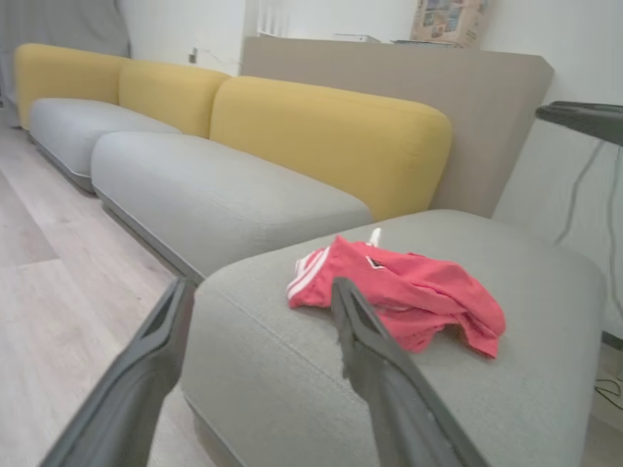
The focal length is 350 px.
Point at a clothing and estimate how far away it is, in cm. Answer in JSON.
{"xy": [409, 293], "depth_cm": 41.7}
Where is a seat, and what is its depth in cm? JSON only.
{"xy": [312, 405], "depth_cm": 42.0}
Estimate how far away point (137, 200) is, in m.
1.300
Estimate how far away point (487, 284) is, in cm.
66.8
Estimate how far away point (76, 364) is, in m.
0.794
